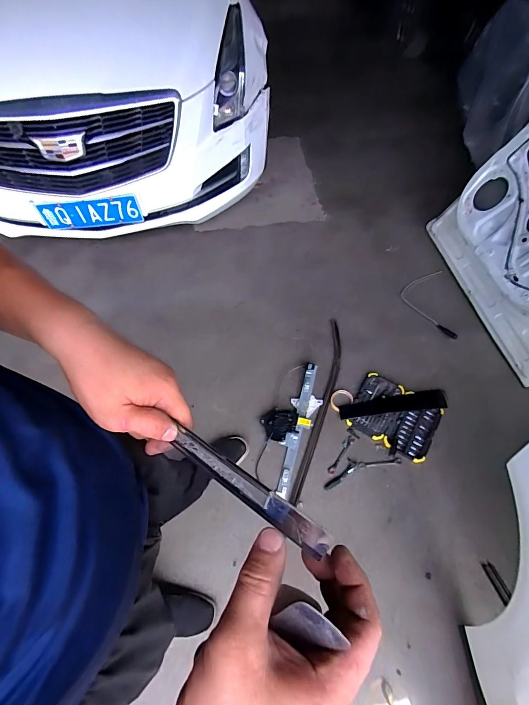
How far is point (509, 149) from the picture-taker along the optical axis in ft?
4.856

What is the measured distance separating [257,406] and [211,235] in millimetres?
1045

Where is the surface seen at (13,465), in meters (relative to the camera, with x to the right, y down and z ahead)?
(-0.164, 0.074, 0.227)

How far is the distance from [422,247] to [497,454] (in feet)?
3.584

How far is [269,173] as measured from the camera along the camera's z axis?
89.06 inches

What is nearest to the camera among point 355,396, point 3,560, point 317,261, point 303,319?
point 3,560

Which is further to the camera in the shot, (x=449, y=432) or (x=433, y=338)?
(x=433, y=338)

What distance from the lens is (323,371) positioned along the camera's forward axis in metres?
1.444

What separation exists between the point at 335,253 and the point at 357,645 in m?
1.778

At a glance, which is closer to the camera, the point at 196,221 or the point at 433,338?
the point at 433,338

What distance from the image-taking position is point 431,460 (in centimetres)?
125.7

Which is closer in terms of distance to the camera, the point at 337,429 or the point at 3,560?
the point at 3,560

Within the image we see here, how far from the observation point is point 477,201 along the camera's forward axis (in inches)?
63.06

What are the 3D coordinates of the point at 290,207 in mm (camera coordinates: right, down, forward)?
(152, -850, 2025)

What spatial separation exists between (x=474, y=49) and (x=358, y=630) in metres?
2.930

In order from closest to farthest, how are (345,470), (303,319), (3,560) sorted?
(3,560) → (345,470) → (303,319)

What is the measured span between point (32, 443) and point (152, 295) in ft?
5.251

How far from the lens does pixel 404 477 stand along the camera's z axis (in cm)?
124.3

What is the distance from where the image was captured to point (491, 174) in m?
1.541

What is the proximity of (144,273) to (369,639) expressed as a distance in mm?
1798

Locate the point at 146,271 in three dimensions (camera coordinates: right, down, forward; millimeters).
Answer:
(-605, -418, 1780)

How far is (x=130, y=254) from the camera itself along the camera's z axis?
178.9cm

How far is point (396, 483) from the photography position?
48.73 inches
